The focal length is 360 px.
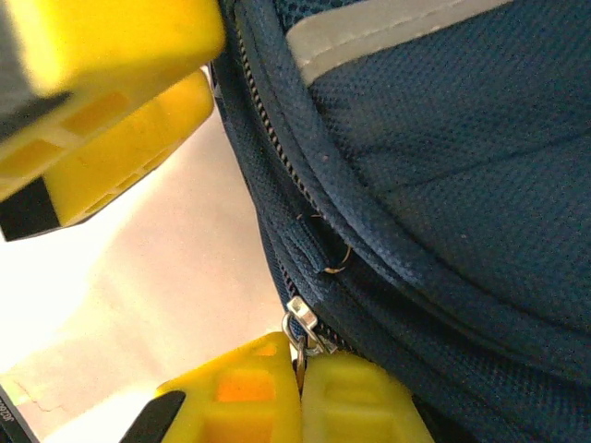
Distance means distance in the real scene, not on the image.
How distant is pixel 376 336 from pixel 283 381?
2.0 centimetres

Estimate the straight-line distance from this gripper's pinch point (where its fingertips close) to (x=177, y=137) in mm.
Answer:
76

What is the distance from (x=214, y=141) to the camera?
220 mm

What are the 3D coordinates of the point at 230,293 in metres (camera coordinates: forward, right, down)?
(0.215, -0.037, 0.043)

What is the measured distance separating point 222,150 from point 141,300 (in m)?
0.115

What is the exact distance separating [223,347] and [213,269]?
0.152ft

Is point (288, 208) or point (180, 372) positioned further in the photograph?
point (180, 372)

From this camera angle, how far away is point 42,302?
0.930 ft

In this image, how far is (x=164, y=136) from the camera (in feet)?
0.381

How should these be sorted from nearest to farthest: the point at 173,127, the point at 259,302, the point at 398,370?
the point at 398,370
the point at 173,127
the point at 259,302

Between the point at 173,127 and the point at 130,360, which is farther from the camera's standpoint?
the point at 130,360

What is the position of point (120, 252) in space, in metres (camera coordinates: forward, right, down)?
(0.251, -0.120, 0.021)

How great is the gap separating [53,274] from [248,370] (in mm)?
273

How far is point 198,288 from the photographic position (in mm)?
224

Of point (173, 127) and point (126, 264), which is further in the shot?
point (126, 264)

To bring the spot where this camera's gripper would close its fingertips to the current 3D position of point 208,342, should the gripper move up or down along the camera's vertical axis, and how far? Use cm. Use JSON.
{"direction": "down", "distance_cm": 4.0}

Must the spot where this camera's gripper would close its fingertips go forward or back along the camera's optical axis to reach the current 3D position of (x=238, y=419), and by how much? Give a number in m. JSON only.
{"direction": "back", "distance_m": 0.035}

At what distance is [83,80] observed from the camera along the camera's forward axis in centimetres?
4.1

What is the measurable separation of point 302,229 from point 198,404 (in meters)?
0.039

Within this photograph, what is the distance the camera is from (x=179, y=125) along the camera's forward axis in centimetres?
11.7

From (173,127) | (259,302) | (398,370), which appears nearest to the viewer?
(398,370)

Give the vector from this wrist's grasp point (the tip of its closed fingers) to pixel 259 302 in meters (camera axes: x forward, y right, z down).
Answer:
(0.112, -0.021, 0.012)

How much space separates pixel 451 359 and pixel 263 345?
40mm

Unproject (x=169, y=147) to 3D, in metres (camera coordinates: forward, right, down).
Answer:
(0.118, -0.041, -0.024)

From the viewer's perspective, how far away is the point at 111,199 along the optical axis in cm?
12.2

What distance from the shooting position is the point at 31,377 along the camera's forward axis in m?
0.287

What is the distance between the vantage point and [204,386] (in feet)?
0.216
